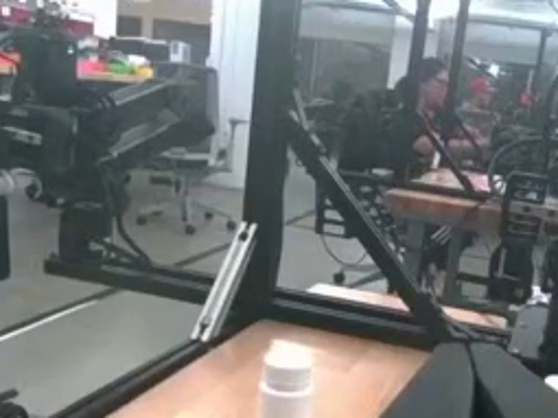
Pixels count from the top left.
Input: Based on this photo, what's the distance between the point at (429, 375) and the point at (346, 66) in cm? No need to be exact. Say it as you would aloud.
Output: Four hundred twenty-two centimetres.
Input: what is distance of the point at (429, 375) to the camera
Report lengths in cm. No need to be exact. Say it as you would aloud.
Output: Nine centimetres.
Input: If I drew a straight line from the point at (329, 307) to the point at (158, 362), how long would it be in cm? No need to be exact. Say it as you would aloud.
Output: Twenty-five centimetres.
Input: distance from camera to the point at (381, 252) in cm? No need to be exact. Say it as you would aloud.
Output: Seventy-nine centimetres.
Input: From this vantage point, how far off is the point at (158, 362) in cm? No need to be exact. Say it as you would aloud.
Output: Sixty-eight centimetres.
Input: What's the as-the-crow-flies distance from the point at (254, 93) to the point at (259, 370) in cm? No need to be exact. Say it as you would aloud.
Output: Thirty-two centimetres.
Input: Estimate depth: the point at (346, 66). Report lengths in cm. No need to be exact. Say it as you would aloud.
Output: Four hundred twenty-one centimetres.
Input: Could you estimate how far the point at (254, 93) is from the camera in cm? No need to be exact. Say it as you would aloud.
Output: Eighty-three centimetres.
